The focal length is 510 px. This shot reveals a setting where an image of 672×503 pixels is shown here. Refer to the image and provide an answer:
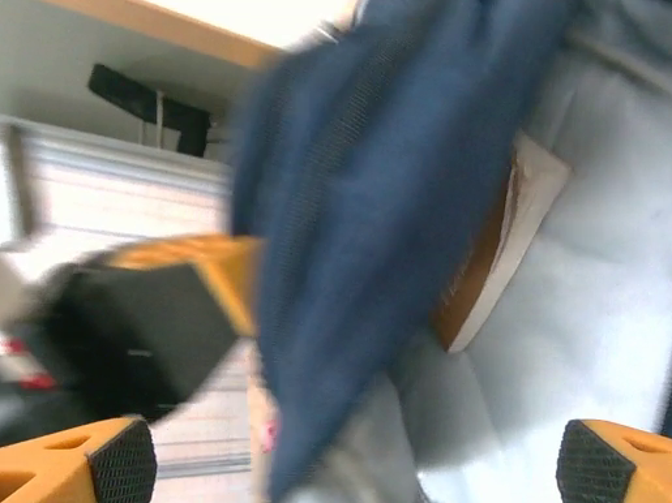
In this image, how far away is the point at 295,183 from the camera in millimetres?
181

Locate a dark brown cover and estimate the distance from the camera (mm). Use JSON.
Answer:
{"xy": [491, 257], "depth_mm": 317}

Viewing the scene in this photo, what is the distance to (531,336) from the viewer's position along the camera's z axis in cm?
29.6

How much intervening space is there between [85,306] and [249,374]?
1.965 ft

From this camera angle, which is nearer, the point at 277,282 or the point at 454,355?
the point at 277,282

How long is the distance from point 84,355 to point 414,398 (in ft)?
0.819

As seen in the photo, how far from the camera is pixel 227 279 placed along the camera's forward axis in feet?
0.584

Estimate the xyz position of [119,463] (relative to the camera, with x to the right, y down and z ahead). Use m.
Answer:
(-0.035, 0.035, 0.083)

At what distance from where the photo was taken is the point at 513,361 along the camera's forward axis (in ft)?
0.995

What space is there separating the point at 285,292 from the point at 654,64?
0.229m

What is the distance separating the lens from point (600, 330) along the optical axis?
262 mm

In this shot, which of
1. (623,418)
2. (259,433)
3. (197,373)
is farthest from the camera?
(259,433)

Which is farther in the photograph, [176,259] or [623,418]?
[623,418]

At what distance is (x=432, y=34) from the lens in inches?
8.31

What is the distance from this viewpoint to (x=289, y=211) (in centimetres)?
17.9

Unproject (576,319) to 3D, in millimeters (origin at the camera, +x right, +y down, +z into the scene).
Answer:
(133, 38, 274)

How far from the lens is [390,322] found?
0.597 ft

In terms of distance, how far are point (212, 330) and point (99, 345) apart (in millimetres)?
36
